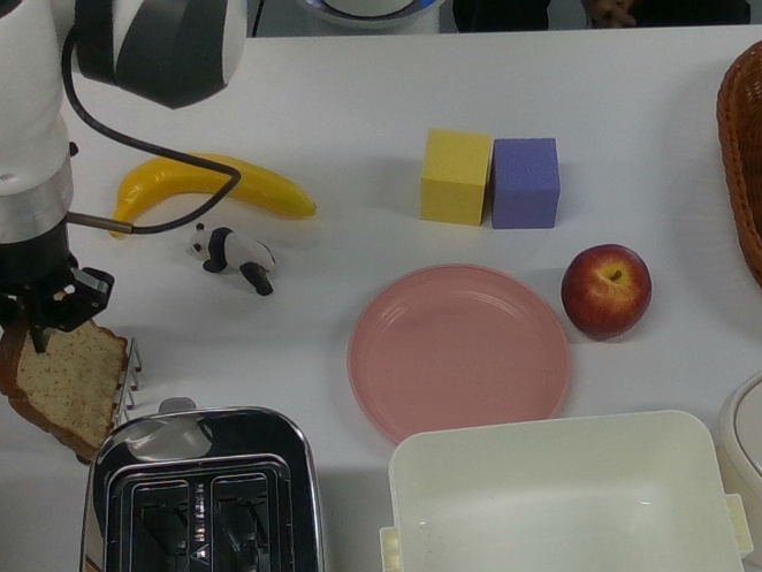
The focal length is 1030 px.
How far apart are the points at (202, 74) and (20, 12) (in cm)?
12.2
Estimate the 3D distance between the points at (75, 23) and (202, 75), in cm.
7.5
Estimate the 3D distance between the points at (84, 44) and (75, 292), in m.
0.206
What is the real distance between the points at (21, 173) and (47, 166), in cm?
1.7
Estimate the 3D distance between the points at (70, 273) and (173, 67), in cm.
19.7
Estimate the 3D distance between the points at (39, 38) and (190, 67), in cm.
9.5
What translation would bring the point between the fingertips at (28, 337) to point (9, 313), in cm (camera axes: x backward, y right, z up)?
3.4, 0.0, 1.6
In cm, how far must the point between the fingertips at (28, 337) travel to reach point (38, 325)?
4.9
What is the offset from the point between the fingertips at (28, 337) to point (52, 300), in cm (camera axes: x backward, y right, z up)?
3.5, 3.3, 2.5
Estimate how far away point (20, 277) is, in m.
0.689
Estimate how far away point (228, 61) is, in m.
0.624
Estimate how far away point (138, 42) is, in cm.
59.6
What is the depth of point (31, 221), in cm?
63.6
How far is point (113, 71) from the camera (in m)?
0.617
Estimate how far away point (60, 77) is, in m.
0.574
